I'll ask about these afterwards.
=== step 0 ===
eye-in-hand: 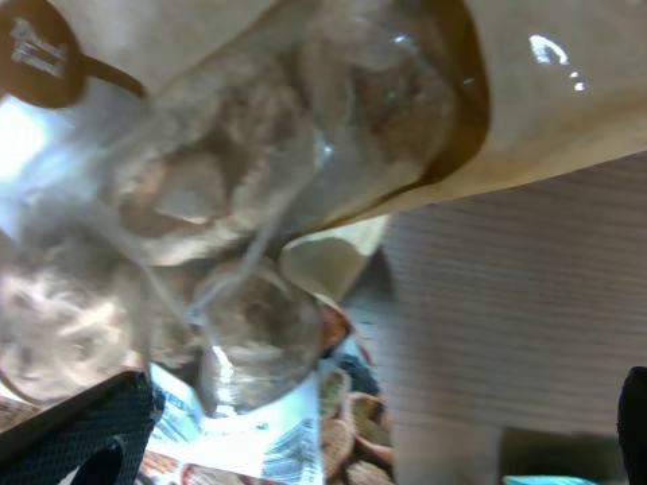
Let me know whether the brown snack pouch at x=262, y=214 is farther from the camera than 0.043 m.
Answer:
Yes
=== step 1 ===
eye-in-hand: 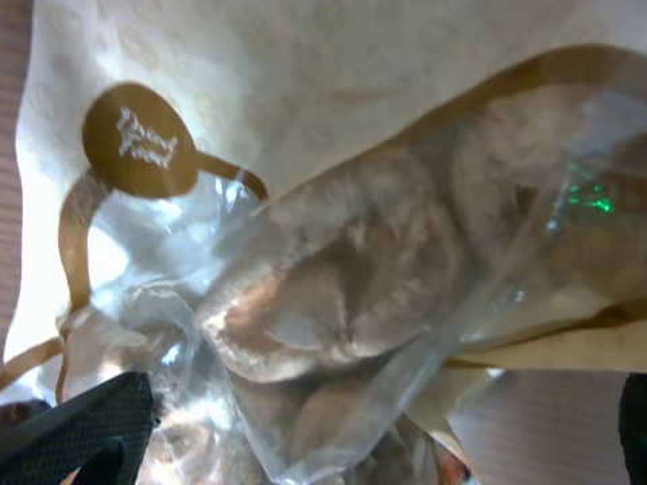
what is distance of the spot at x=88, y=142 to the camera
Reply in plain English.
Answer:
The camera is 0.089 m from the spot at x=88, y=142.
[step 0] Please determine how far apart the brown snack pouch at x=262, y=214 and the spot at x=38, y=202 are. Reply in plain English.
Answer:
I get 0.060 m.
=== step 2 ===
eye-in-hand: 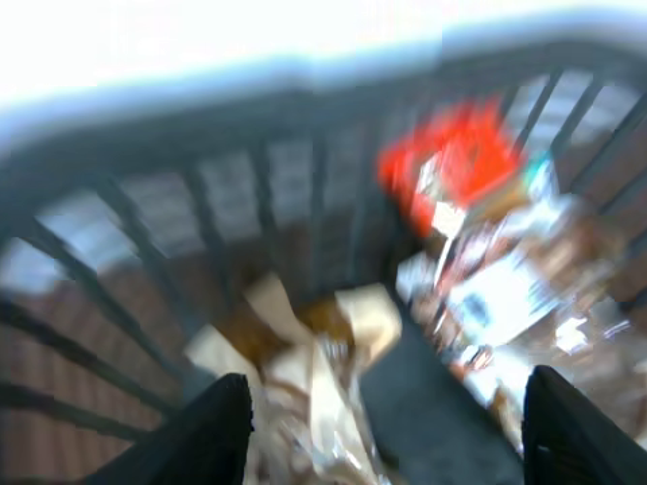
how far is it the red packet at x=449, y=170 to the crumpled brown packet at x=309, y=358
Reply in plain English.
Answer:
Just about 0.152 m.
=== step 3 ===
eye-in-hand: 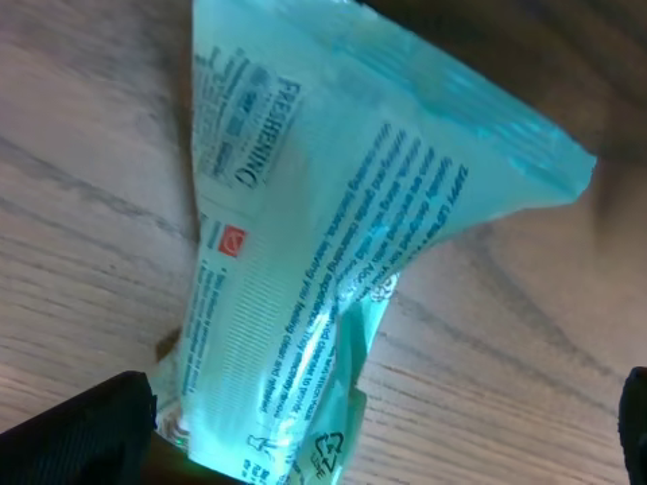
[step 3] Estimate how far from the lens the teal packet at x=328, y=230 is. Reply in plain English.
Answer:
The camera is 0.070 m from the teal packet at x=328, y=230.
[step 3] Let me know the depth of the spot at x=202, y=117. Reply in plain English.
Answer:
Looks like 0.079 m.
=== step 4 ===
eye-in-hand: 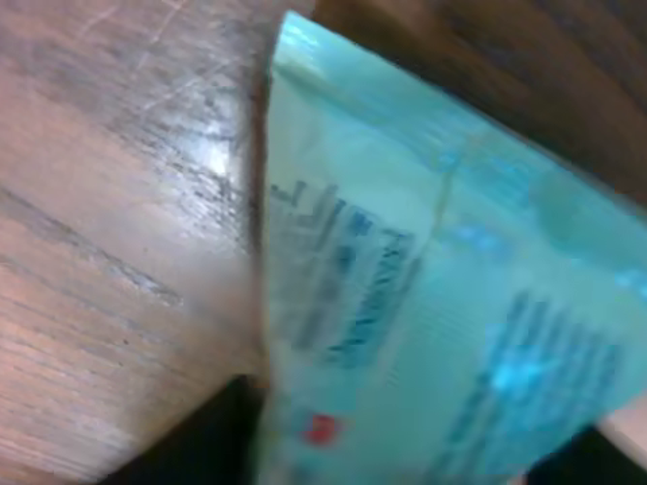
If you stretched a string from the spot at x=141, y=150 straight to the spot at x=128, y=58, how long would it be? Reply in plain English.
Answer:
I get 0.016 m.
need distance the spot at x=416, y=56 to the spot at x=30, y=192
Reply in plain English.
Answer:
Straight line: 0.080 m.
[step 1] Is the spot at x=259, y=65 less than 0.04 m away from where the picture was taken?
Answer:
No
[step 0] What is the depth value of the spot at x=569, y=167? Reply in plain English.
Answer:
Looks like 0.078 m.
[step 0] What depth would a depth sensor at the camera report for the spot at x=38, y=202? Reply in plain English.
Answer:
Estimated at 0.112 m.
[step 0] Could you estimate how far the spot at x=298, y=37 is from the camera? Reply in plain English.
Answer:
0.075 m from the camera.
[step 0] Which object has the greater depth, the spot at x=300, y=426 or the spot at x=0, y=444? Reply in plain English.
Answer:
The spot at x=300, y=426 is further away.
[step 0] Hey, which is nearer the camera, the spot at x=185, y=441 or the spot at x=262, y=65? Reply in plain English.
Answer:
The spot at x=262, y=65 is the nearer one.
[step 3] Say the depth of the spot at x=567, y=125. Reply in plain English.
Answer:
Roughly 0.103 m from the viewpoint.
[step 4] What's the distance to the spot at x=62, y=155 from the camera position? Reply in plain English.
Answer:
The spot at x=62, y=155 sits about 0.087 m away.
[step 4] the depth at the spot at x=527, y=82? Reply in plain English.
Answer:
0.072 m.
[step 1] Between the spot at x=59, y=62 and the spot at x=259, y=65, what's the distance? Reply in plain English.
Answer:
Just about 0.037 m.
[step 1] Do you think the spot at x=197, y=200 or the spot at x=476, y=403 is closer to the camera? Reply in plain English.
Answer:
The spot at x=197, y=200 is nearer the lens.
